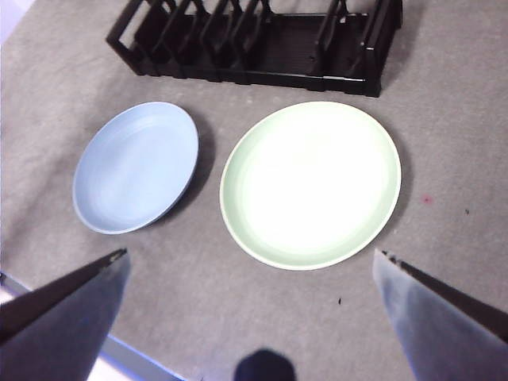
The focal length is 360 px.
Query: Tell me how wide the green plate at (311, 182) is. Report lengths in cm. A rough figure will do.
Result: approximately 20 cm
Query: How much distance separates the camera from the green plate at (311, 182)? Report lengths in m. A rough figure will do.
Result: approximately 0.41 m
